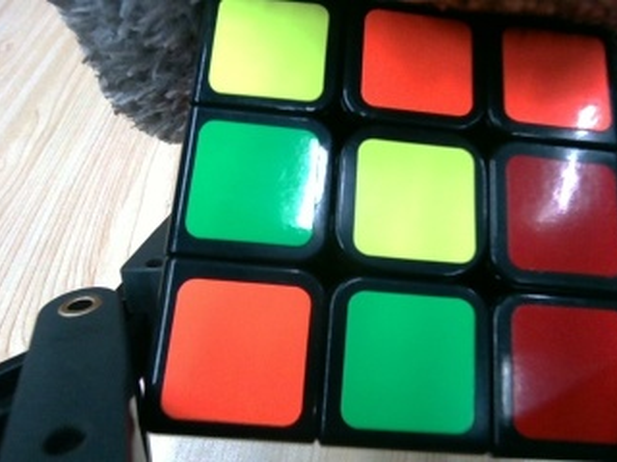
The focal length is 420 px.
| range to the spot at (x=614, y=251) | 2.5 inches. |
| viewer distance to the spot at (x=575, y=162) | 2.6 inches. |
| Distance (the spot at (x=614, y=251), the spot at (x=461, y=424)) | 1.4 inches. |
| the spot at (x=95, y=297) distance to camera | 3.0 inches. |
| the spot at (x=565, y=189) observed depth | 2.6 inches. |
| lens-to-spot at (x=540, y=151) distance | 2.7 inches. |
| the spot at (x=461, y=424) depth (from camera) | 2.3 inches. |
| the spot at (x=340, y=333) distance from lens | 2.4 inches. |
